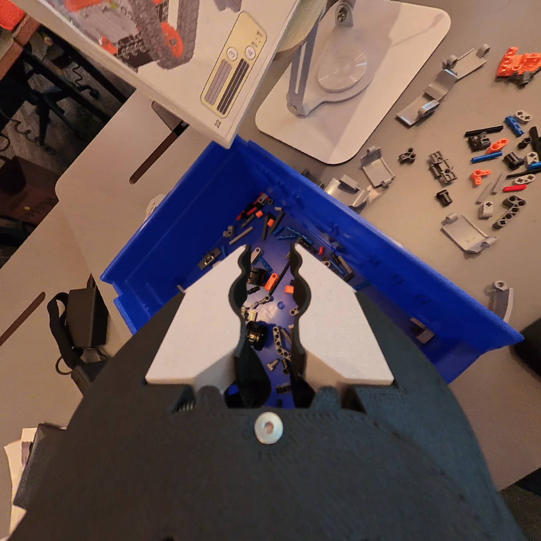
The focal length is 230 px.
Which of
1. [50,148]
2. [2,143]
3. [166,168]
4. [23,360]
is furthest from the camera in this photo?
[50,148]

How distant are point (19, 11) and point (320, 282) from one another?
169.1 cm

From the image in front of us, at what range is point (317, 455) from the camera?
0.148 feet

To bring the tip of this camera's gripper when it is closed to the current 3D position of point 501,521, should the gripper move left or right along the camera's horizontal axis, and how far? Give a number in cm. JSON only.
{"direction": "right", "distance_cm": 4.1}

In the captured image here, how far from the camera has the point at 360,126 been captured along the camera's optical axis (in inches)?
11.17

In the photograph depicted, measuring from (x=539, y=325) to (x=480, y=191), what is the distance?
13.5 centimetres

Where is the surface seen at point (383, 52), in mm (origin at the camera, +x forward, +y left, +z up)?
(291, -144, 279)

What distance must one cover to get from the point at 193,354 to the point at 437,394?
0.223 ft

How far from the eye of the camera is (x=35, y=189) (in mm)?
1534

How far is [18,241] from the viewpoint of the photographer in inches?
24.58

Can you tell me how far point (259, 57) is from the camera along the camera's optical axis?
13.8cm

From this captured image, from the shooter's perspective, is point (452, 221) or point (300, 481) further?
point (452, 221)

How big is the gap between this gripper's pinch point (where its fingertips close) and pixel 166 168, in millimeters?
332

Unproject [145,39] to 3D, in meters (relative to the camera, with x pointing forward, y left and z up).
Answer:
(0.123, 0.068, 0.125)

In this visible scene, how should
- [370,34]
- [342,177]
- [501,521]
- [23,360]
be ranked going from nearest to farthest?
[501,521]
[342,177]
[370,34]
[23,360]

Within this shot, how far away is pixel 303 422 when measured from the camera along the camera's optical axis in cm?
5.0

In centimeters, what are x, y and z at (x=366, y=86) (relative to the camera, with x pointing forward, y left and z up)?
(28.7, -12.1, 23.2)

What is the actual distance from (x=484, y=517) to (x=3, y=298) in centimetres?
81.0

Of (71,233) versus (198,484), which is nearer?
(198,484)

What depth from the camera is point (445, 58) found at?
26.8 centimetres

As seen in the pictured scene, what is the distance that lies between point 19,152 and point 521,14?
315.9cm

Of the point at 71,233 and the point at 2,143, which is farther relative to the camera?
the point at 2,143

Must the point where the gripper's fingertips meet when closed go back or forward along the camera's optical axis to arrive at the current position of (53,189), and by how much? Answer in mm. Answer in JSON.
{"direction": "forward", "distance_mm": 1480}

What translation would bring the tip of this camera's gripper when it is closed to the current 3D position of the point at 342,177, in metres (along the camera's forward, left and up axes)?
(0.117, -0.085, 0.095)

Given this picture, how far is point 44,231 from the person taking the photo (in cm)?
51.1

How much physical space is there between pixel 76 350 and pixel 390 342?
0.505m

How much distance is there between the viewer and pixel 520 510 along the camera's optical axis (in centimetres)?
49.9
